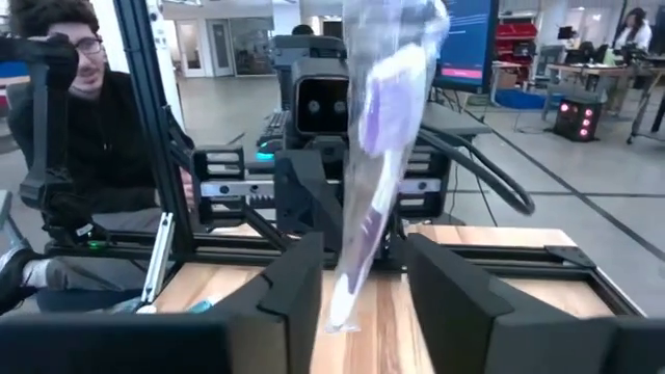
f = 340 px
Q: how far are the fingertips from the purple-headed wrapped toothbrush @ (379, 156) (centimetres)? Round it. 3
